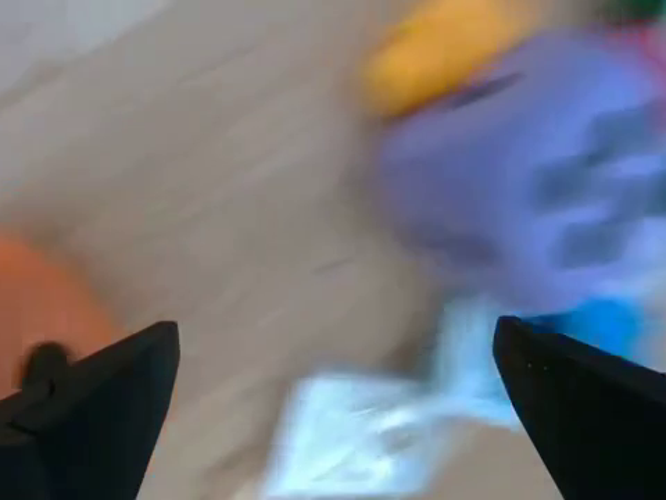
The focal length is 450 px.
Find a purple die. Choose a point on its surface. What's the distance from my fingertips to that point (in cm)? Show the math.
Where the fingertips would meet: pixel (333, 333), depth ≈ 11.0 cm
Purple die: pixel (527, 167), depth ≈ 13.1 cm
Ahead = object depth − fingertip depth = 13.1 − 11.0 = 2.1 cm
Right of the fingertips ≈ 5.9 cm
Down from the fingertips ≈ -4.5 cm
Total distance = √(ahead² + right² + down²) = √(2.1² + 5.9² + (-4.5)²) = 7.7 cm
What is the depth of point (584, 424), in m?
0.077
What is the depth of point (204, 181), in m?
0.180
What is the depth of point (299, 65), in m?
0.180
